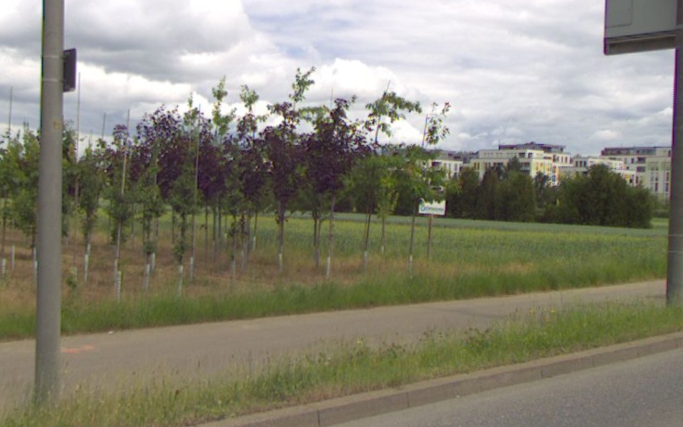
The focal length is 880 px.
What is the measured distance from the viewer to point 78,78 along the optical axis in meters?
6.14

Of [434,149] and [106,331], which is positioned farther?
[434,149]

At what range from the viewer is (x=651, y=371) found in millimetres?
8860

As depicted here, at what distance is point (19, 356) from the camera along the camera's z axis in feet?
34.6

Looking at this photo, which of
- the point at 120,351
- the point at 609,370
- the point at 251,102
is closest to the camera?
the point at 609,370

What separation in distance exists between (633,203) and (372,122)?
53.6 metres

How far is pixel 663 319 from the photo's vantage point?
1108 centimetres

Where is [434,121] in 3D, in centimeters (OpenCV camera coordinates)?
(255, -254, 2591)

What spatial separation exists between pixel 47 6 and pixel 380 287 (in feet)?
45.6

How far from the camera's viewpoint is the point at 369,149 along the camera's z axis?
23.9m

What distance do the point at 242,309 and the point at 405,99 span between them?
42.1ft

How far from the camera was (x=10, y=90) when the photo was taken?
801 inches

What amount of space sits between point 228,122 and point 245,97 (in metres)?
2.14

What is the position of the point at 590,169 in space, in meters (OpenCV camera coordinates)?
(20.47, -3.56, 77.91)

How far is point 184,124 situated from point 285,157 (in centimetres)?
861

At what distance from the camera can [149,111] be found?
2918cm

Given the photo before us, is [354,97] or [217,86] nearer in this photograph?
[354,97]

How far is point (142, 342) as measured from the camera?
1211 centimetres

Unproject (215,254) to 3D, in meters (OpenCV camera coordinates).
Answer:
(-4.66, 1.46, 32.13)

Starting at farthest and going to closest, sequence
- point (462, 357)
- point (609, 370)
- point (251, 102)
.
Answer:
point (251, 102) → point (609, 370) → point (462, 357)

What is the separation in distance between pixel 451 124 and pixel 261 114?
7332 millimetres

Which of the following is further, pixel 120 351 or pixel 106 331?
pixel 106 331

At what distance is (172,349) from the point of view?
38.2ft
